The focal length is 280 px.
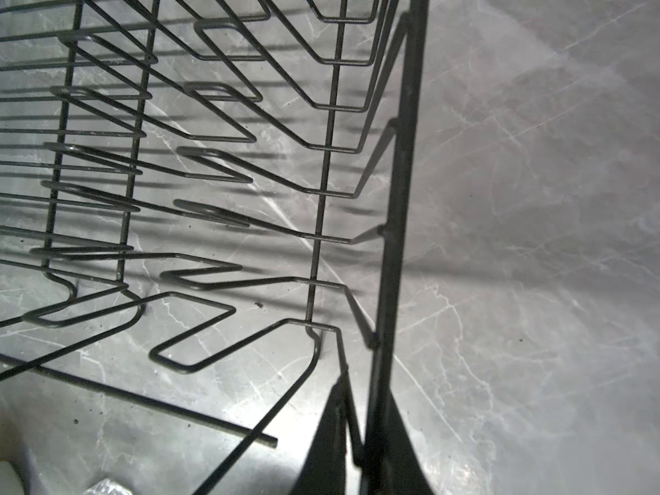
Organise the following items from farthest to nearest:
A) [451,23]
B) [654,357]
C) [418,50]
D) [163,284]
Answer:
[163,284]
[451,23]
[654,357]
[418,50]

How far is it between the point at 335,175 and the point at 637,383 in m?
0.205

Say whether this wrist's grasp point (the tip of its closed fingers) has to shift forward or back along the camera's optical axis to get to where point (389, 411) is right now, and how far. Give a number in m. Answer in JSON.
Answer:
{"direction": "back", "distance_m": 0.024}

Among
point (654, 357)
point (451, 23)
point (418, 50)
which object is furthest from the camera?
point (451, 23)

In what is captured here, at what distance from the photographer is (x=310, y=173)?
0.642 ft

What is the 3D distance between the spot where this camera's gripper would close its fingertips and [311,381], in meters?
0.104

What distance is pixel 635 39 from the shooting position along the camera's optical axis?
0.138 meters

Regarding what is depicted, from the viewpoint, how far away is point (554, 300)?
0.483 feet

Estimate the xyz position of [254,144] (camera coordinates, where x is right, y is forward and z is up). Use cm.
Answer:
(-5.4, 21.0, 7.2)

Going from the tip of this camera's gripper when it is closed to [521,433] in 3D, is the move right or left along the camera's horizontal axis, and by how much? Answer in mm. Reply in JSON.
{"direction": "right", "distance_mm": 100}

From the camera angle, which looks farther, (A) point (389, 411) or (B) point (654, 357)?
(B) point (654, 357)

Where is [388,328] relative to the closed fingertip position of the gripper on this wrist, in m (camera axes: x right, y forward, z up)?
(0.004, -0.035, 0.031)

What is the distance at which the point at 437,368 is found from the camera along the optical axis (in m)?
0.166

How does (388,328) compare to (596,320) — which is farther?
(596,320)

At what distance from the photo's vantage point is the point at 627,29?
0.458 ft

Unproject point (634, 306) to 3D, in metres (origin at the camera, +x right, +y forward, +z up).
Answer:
(0.166, 0.135, -0.030)

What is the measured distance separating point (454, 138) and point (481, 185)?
0.033m

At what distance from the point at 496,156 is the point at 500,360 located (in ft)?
0.377

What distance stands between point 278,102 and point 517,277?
0.195 metres

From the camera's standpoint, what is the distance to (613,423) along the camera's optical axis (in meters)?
0.136

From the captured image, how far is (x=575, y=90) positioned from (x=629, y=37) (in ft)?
0.130

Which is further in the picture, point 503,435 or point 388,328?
point 503,435

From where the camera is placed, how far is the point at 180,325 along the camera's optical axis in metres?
0.225

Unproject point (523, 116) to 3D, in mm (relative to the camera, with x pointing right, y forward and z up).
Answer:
(118, 156, 75)

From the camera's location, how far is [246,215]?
209 mm

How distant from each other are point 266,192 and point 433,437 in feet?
0.607

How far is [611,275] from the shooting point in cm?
13.9
